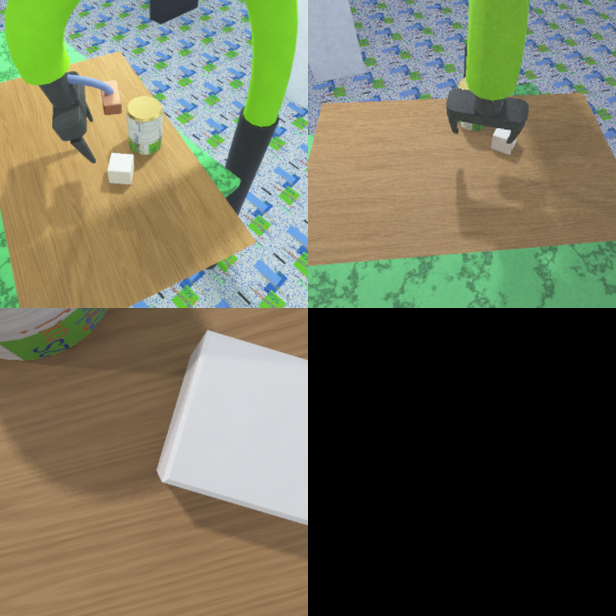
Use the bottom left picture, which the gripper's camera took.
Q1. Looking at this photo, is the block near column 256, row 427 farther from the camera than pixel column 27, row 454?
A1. no

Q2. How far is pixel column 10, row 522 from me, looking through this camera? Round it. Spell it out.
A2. seventeen centimetres

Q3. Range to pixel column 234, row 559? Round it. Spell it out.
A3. seventeen centimetres

